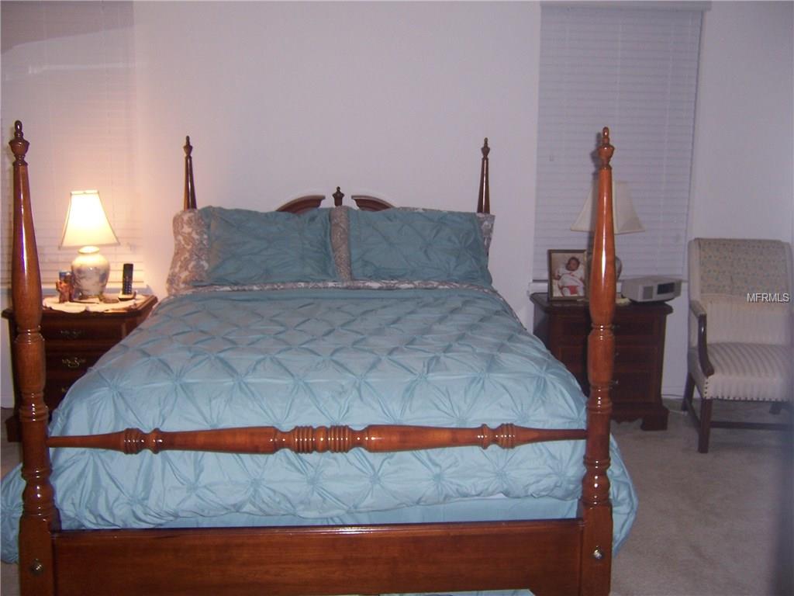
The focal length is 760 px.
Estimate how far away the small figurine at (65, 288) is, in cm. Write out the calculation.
Edge pixels: (64, 271), (66, 302)
Real size ≈ 16.2 cm
Size in the image = √((66 − 64)² + (302 − 271)²) = 31 px
Depth = focal length × real size / size in the image = 760 × 16.2 / 31 = 397.2 cm
